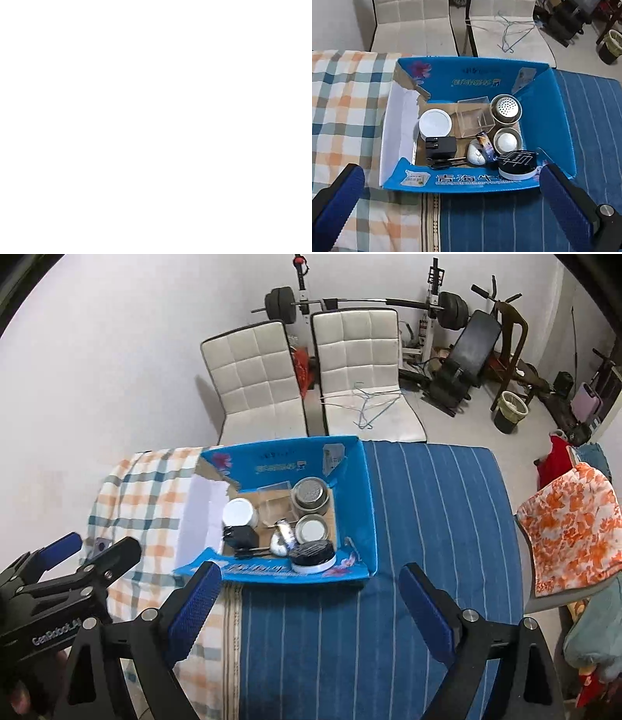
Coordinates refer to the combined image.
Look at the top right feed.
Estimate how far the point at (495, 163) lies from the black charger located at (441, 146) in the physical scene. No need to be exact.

Approximately 0.13 m

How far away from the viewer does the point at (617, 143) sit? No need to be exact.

Approximately 0.51 m

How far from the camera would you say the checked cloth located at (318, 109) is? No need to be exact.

Approximately 0.44 m

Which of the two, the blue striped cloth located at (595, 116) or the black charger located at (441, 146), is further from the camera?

The blue striped cloth

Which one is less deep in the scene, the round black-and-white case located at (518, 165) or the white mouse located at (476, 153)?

The round black-and-white case

